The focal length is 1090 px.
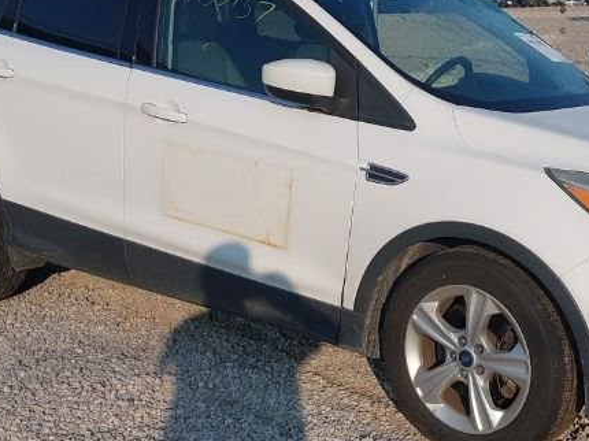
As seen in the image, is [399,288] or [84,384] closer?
[399,288]

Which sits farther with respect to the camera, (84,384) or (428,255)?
(84,384)

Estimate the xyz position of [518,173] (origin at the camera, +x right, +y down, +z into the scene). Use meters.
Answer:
(0.78, -0.17, 3.78)

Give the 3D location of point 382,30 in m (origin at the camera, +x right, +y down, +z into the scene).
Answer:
(0.36, -0.78, 4.45)

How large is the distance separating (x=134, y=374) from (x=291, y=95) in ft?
5.03

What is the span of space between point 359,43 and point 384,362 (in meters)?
1.24

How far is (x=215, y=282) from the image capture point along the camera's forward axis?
179 inches

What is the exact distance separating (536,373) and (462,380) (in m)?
0.33

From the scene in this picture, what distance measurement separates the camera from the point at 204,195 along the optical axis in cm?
454

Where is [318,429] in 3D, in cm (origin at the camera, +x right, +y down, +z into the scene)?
(10, 82, 431)

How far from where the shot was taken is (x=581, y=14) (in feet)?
109

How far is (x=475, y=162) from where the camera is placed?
386 cm

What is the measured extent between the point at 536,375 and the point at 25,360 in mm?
2464

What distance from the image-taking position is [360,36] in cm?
431

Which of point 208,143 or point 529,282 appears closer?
point 529,282

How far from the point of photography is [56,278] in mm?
6289

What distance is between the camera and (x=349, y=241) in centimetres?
414

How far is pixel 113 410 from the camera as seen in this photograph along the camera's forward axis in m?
4.55

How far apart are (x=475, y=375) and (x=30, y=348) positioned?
7.56 feet

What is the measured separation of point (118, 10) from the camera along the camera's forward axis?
497 centimetres

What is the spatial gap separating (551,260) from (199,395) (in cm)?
174
